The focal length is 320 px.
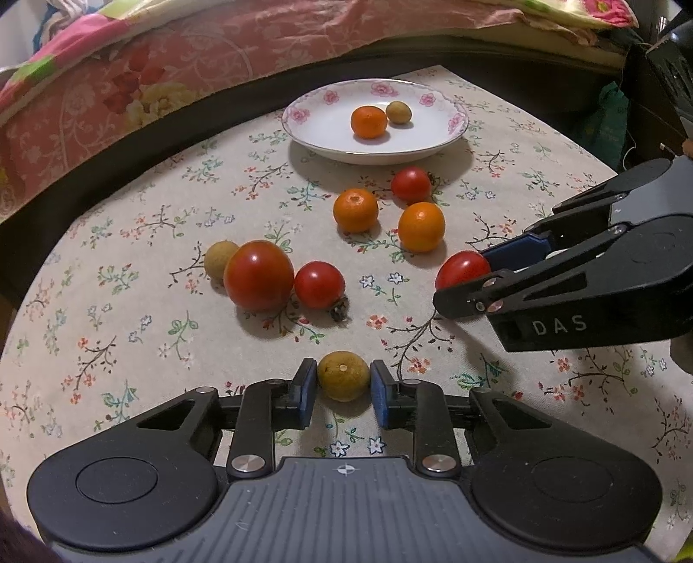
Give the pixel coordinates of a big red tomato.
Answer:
[259,276]

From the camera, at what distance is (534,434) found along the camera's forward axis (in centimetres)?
6.2

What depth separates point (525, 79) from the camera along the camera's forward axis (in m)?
0.518

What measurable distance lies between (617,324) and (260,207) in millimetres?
253

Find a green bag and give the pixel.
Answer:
(609, 118)

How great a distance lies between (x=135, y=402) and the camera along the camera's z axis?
0.163m

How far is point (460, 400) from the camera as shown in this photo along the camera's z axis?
10.1cm

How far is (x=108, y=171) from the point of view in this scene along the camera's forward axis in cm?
29.2

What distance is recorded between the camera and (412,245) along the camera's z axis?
0.207 metres

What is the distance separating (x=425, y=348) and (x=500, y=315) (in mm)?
75

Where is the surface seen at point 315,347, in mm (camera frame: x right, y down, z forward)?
(-17, 32, 183)

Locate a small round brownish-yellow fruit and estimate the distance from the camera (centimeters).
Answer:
(344, 376), 14.6 centimeters

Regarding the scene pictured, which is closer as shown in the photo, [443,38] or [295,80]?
[295,80]

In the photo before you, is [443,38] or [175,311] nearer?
[175,311]

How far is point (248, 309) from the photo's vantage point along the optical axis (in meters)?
0.182

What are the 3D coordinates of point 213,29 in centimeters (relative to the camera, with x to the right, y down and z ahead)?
(-15.3, -30.4, 25.7)

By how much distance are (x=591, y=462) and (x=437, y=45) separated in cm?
56.0

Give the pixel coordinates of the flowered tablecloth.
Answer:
[129, 303]

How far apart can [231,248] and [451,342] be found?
149mm

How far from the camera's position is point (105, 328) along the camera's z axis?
0.639 feet

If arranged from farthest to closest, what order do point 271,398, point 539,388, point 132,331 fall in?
point 132,331 → point 539,388 → point 271,398

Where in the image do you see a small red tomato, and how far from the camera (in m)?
[410, 184], 0.233 m
